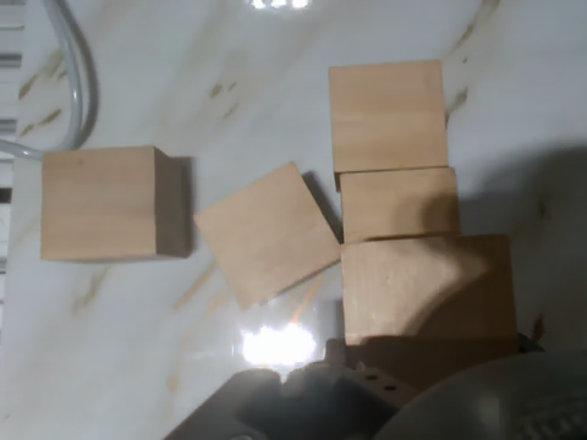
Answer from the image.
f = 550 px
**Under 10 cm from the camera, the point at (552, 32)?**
no

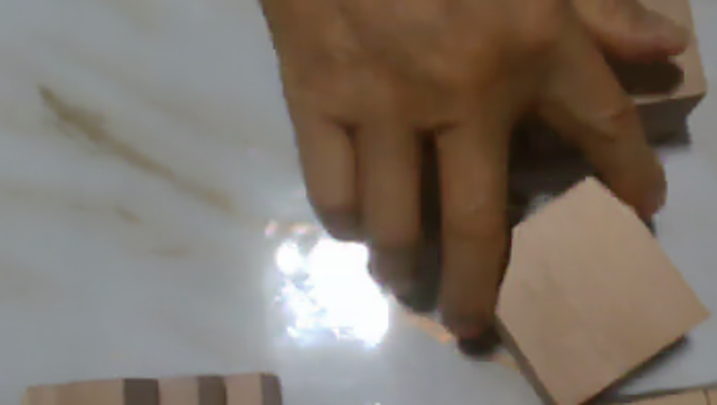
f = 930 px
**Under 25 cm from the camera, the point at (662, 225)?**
no

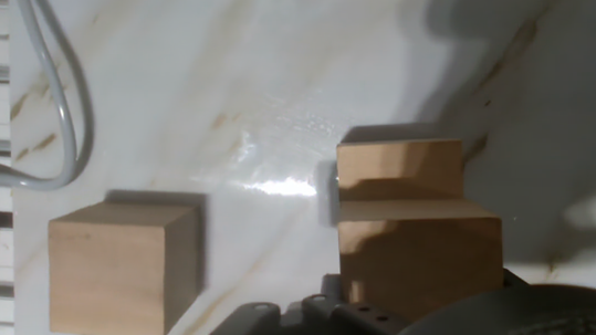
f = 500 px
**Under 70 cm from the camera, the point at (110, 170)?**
yes

